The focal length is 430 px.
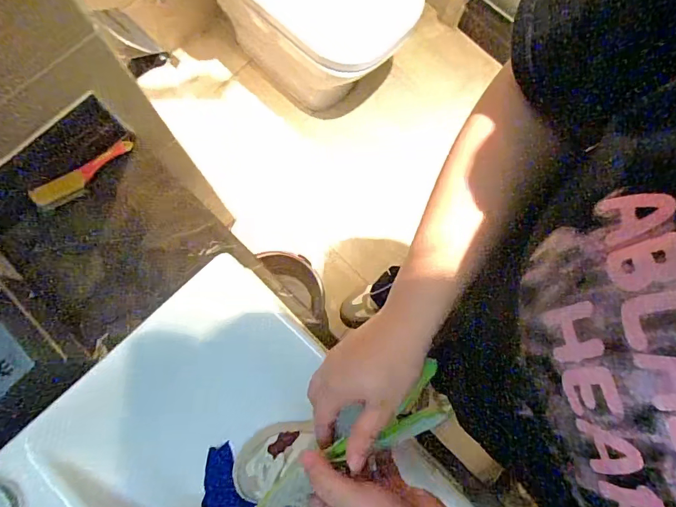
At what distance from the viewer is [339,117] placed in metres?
1.52

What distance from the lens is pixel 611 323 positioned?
177mm

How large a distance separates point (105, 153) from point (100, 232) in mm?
126

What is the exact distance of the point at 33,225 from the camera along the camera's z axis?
0.62m

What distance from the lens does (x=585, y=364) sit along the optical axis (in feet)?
0.63

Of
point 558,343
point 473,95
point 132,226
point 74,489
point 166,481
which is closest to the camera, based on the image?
point 558,343

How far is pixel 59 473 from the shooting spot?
1.645ft

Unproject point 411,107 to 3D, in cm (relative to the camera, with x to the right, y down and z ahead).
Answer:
(26.3, -52.6, 153.6)

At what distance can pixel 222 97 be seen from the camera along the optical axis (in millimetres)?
1449

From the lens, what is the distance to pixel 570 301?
198 mm

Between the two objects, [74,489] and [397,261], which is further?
[397,261]

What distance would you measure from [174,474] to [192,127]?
1.18m

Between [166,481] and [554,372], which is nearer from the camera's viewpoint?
[554,372]

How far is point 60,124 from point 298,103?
3.144 ft

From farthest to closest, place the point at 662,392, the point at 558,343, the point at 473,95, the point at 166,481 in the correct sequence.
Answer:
the point at 473,95 → the point at 166,481 → the point at 558,343 → the point at 662,392

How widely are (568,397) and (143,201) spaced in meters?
0.66

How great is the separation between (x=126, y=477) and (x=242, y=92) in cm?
122.5

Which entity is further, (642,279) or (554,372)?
(554,372)

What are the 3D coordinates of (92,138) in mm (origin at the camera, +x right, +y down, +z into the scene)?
(-374, -175, 650)

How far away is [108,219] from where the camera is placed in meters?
0.66

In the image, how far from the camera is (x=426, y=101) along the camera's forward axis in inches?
60.16

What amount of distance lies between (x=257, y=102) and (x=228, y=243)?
0.95 meters

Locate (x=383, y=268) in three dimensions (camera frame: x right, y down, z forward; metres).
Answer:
(0.143, 0.048, 1.334)
